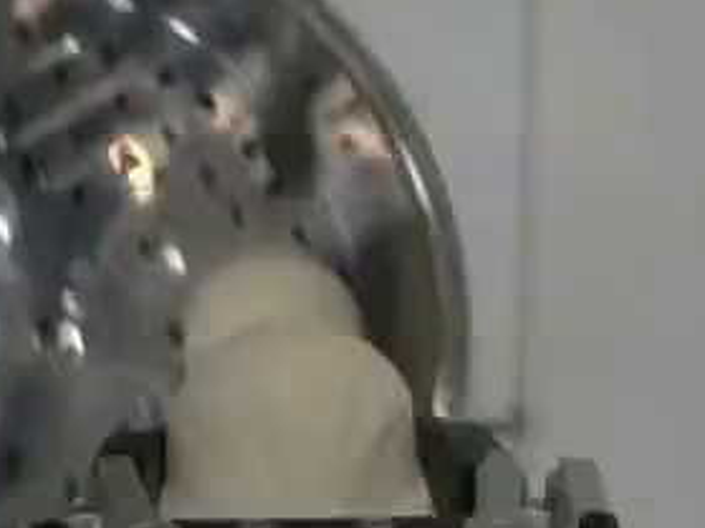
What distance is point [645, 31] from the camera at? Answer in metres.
Roughly 0.575 metres from the viewpoint.
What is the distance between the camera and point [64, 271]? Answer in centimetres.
32.4 centimetres, roughly.
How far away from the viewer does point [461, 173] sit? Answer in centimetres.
That's 60.6 centimetres.
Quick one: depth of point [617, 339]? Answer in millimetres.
Estimated at 540 millimetres.
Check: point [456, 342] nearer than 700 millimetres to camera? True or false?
True
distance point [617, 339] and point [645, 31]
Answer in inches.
Roughly 8.1 inches in a straight line.
